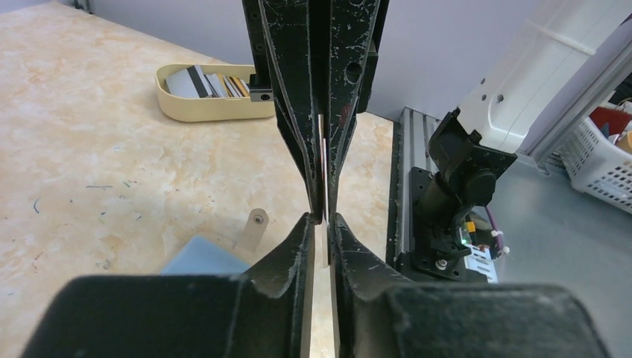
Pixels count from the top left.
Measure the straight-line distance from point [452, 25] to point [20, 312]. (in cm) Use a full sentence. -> As the crow flies, point [452, 25] to point [20, 312] is 69.4 cm.
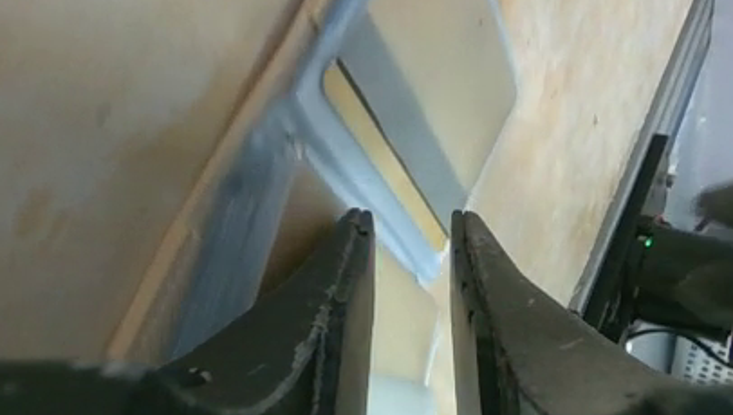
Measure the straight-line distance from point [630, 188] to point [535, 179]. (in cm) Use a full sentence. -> As the crow flies, point [630, 188] to point [535, 179] is 20.3 cm.
